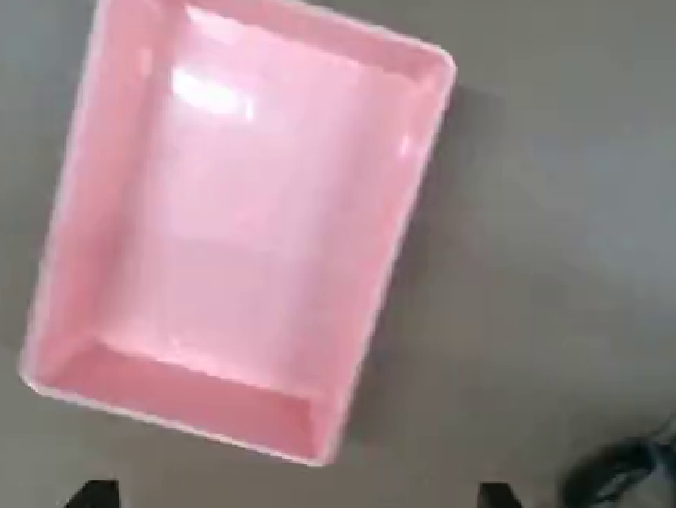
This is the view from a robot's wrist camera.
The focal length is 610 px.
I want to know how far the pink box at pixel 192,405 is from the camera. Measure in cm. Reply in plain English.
The pink box at pixel 192,405 lies at roughly 48.6 cm from the camera.

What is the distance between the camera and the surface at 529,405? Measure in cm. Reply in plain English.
The distance between the lens and the surface at 529,405 is 56.4 cm.

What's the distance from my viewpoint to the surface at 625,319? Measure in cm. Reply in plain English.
The surface at 625,319 sits 55.0 cm from the camera.

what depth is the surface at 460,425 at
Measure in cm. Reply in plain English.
The scene depth at the surface at 460,425 is 56.6 cm.

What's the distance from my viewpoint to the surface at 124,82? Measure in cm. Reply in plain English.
The range from the camera to the surface at 124,82 is 49.1 cm.

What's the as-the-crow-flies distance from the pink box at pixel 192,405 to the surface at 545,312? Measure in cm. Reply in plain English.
Taking depth into account, the pink box at pixel 192,405 and the surface at 545,312 are 32.0 cm apart.

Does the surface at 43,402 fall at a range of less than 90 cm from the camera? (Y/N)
Y

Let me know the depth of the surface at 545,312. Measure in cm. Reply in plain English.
Relative to the camera, the surface at 545,312 sits at a depth of 54.9 cm.

